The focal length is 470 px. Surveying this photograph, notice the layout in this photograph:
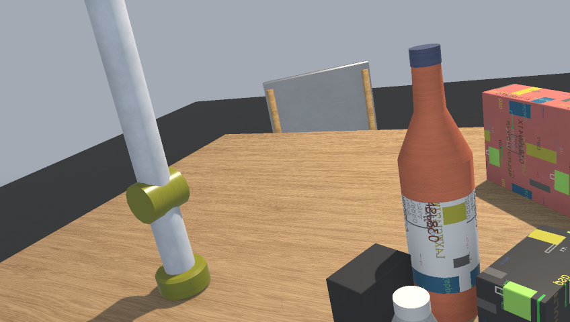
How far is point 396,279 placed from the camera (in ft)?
1.69

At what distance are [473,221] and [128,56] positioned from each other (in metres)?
0.44

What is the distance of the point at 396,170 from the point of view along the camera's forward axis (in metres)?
0.96

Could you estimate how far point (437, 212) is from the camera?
18.80 inches

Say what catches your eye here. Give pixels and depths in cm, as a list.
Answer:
- box [369, 285]: 48.6 cm
- bottle [439, 195]: 47.0 cm

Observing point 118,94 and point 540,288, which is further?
point 118,94

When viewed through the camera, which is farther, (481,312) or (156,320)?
(156,320)

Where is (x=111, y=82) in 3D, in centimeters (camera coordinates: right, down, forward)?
(-21.2, -9.6, 57.5)

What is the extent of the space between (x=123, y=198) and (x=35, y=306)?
0.41 metres

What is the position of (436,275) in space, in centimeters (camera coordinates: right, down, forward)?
(16.3, 12.3, 50.5)

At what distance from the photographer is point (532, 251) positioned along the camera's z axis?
0.49 meters

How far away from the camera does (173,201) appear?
63.5cm

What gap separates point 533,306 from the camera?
42.4 cm

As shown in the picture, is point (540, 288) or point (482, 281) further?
point (482, 281)

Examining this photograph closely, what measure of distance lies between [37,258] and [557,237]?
85.6 cm

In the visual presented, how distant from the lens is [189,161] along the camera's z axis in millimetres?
1292

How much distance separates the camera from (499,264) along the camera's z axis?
1.567 feet

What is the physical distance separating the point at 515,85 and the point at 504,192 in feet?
0.59
